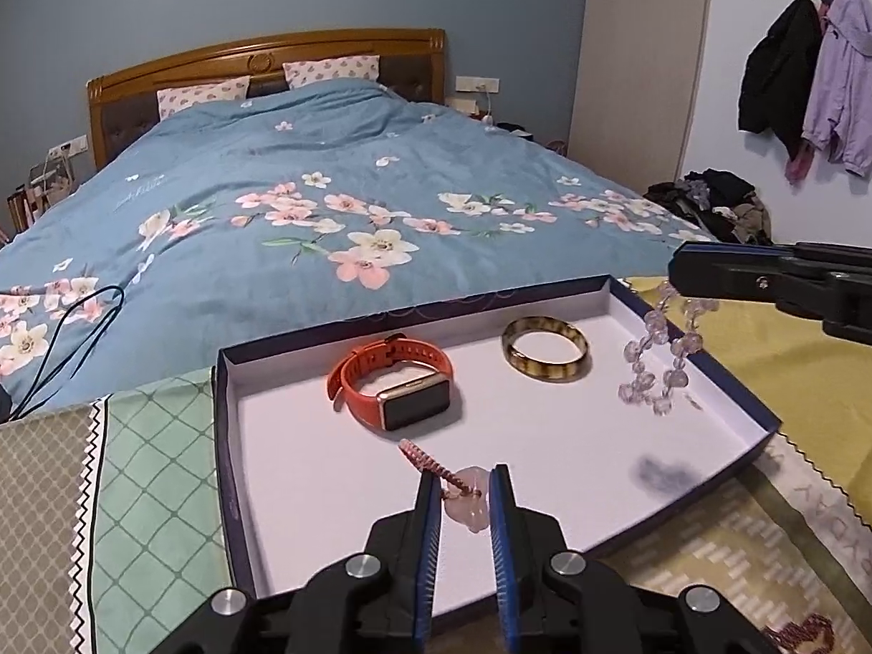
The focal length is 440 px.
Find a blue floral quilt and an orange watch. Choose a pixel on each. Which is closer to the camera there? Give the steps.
Blue floral quilt: pixel (264, 234), depth ≈ 51.4 cm
Orange watch: pixel (419, 399), depth ≈ 23.3 cm
Depths: 23.3 < 51.4
Answer: orange watch
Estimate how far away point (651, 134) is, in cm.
183.1
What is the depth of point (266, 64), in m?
1.513
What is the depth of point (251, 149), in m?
0.975
